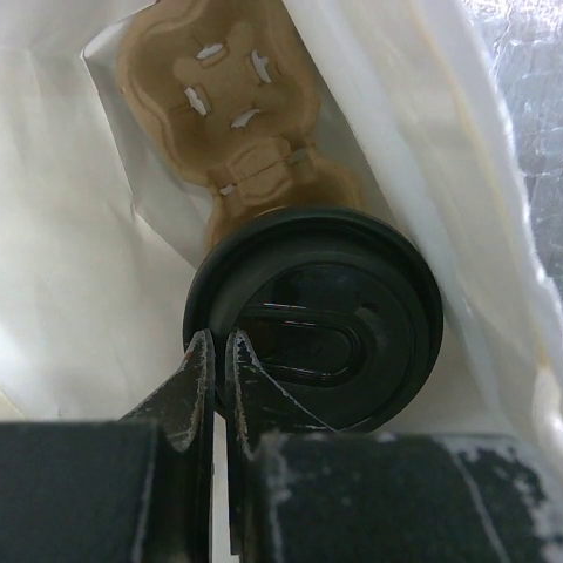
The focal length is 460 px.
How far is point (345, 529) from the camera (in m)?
0.029
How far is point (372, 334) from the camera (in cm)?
14.9
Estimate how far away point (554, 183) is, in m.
0.287
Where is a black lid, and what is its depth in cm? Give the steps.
Pixel: (332, 293)
Edges: (216, 246), (432, 365)
Size in the image = sqrt((432 - 216)^2 + (365 - 246)^2) = 247 px
Actual size: about 8.1 cm
Distance = focal length * actual size / size in the image = 460 * 8.1 / 247 = 15.1 cm
